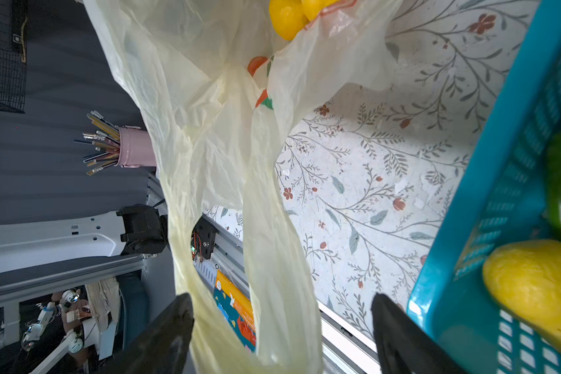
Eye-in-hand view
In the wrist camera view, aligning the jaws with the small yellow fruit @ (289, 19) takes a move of 0 inches right and 5 inches up.
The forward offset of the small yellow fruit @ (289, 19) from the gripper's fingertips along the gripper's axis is 10 inches.
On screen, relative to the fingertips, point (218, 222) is higher.
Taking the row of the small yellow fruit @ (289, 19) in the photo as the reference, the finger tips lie below it.
